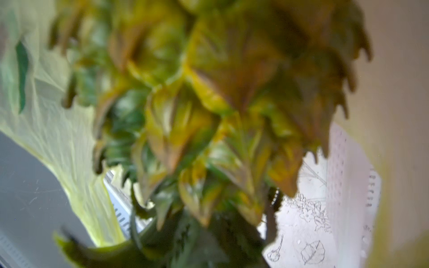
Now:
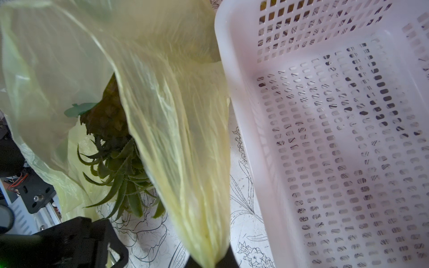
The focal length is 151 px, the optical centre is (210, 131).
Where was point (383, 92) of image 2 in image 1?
out of view
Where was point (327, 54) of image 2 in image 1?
out of view
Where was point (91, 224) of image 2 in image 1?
moved
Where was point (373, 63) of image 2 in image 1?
out of view
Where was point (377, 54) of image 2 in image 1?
out of view
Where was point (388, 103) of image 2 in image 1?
out of view
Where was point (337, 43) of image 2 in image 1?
out of view
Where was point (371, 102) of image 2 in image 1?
out of view
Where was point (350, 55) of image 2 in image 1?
out of view
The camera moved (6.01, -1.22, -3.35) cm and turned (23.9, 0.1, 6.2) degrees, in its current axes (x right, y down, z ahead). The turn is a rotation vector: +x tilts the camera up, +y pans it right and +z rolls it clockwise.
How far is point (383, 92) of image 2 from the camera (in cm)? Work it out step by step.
In image 1: out of view, so can't triangulate
Depth ≈ 20.2 cm
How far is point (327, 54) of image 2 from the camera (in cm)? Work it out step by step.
In image 1: out of view, so can't triangulate
Depth ≈ 22.0 cm
